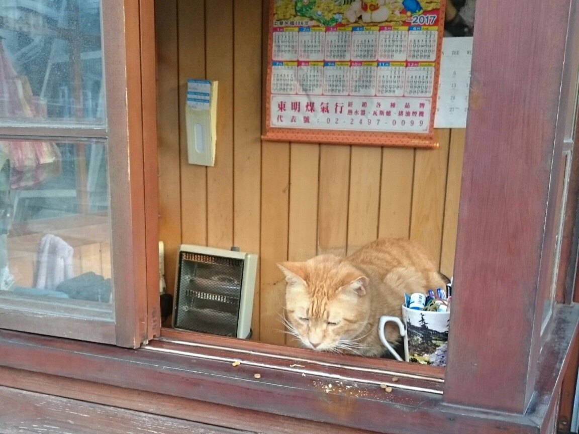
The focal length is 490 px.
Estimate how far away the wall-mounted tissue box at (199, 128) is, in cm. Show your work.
Opposite edges: (201, 79), (199, 165)
Actual size ≈ 37.0 cm
Size in the image = √((201 - 199)² + (165 - 79)²) = 86 px
Depth = focal length × actual size / size in the image = 490 × 37.0 / 86 = 210.8 cm
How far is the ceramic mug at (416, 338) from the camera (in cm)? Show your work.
Opposite edges: (378, 332), (448, 332)
Actual size ≈ 15.5 cm
Size in the image = 448 - 378 = 70 px
Depth = focal length × actual size / size in the image = 490 × 15.5 / 70 = 108.5 cm
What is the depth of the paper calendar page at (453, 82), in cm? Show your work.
Opposite edges: (459, 37), (449, 128)
Actual size ≈ 32.7 cm
Size in the image = √((459 - 449)² + (128 - 37)²) = 92 px
Depth = focal length × actual size / size in the image = 490 × 32.7 / 92 = 174.2 cm
